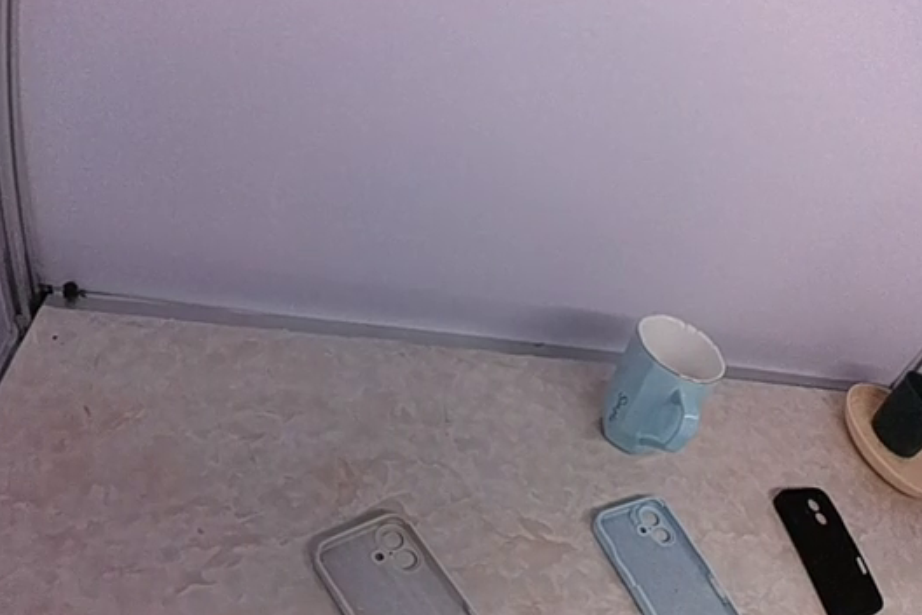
If an outpainting tool extended the scene outward past the phone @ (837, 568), away from the mug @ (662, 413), which border would grow, right or left? Right.
Rotate this picture by 180°. Which side is the phone on relative to the mug, right or left? Left.
